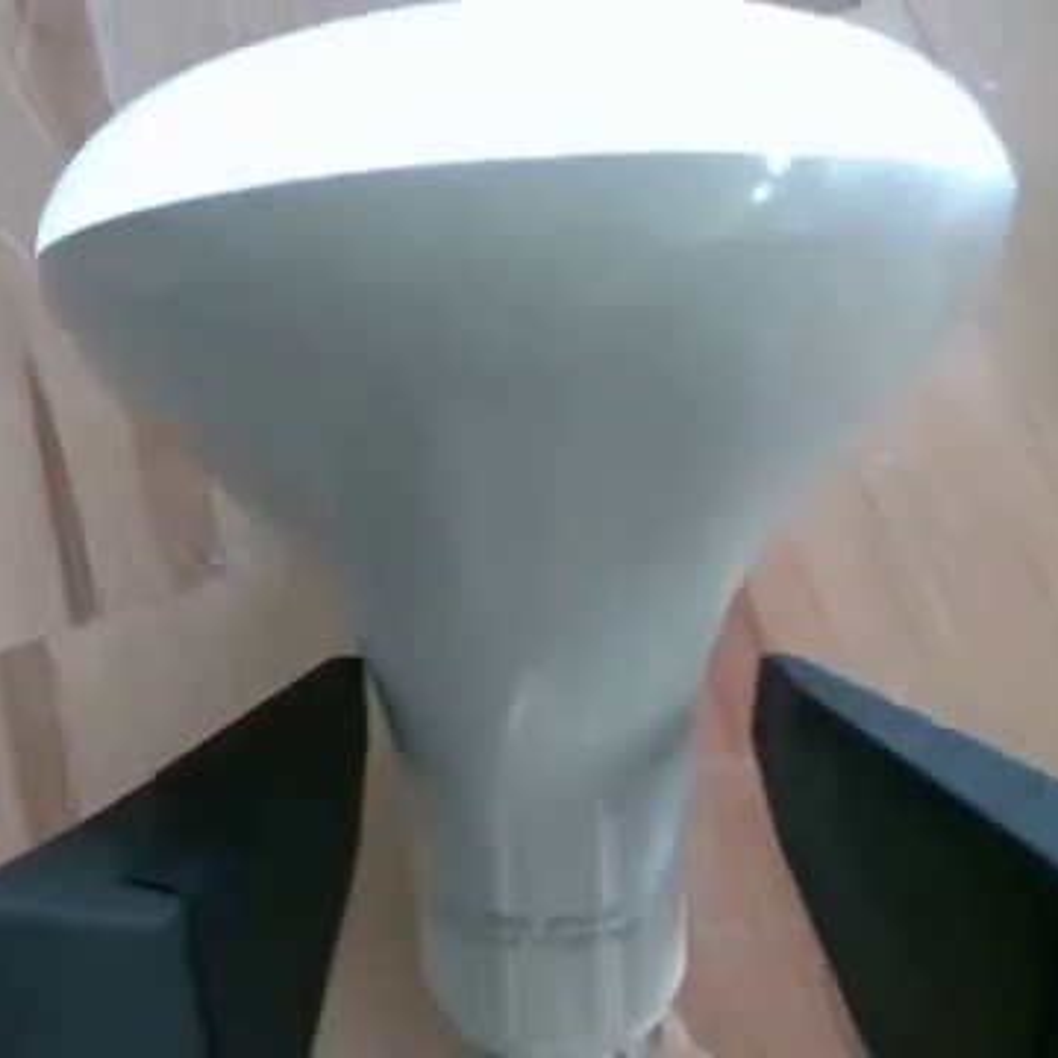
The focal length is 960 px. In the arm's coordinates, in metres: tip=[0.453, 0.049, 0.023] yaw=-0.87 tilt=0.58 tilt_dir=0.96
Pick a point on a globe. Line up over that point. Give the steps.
Globe: at (521, 268)
Where the gripper would land: (570, 694)
Gap right in the picture ~ 0.001 m
Gap up in the picture ~ 0.025 m
Picture right, in the arm's axes = (cos(yaw), sin(yaw)) = (cos(-0.87), sin(-0.87)) = (0.645, -0.764)
Picture up, in the arm's axes = (-sin(yaw), cos(yaw)) = (0.764, 0.645)
Move = gap right * picture right + gap up * picture up = 0.001 * (0.645, -0.764) + 0.025 * (0.764, 0.645) = (0.020, 0.015) m
Target = tip + move = (0.453, 0.049) + (0.020, 0.015) = (0.473, 0.064) m
Distance to move = sqrt(0.020**2 + 0.015**2) = 0.025 m
Lined up before moving (within 0.02 m)? 0.025 >= 0.02, so no
